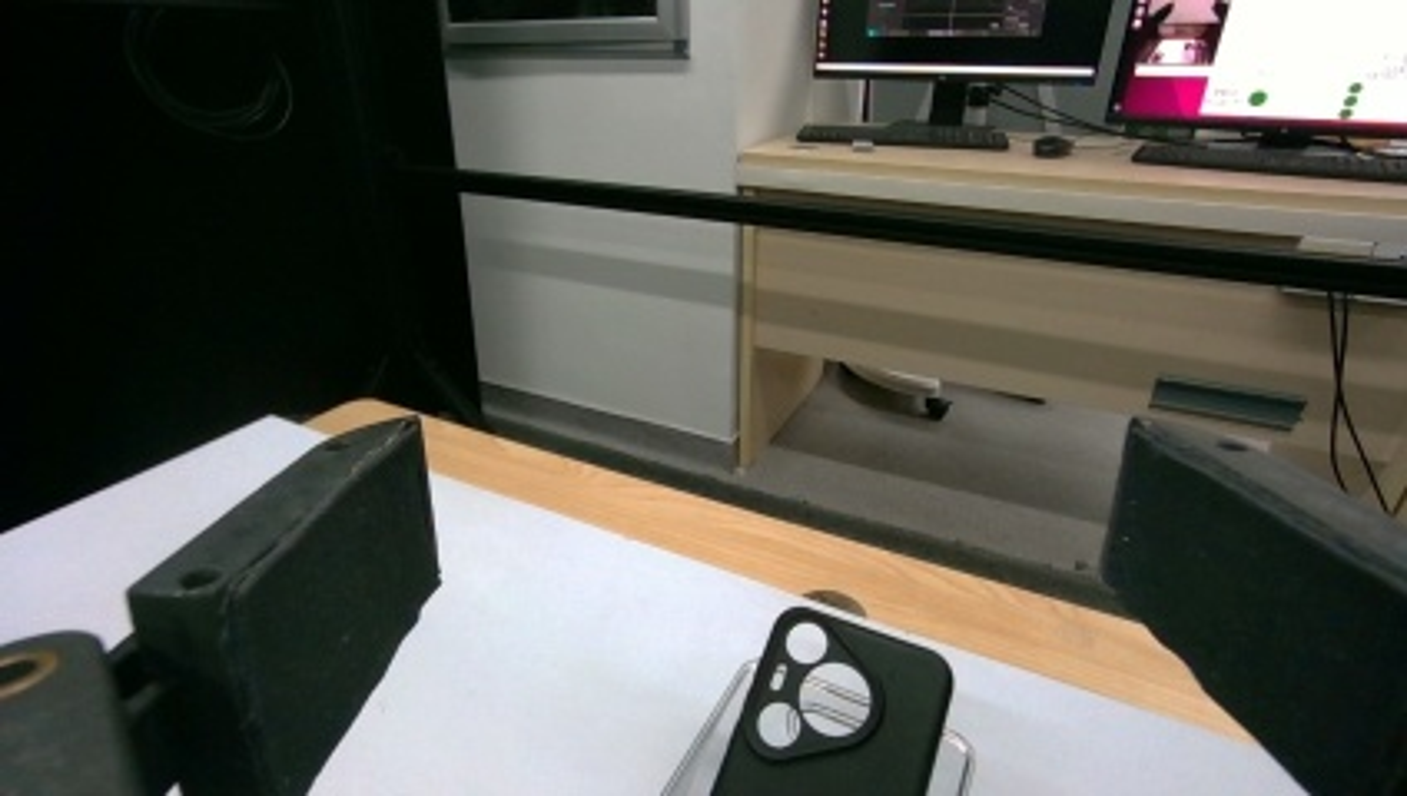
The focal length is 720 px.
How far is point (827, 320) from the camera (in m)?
1.539
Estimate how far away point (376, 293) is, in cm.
161.2
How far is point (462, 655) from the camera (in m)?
0.420
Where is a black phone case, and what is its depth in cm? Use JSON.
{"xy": [827, 737], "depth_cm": 28.4}
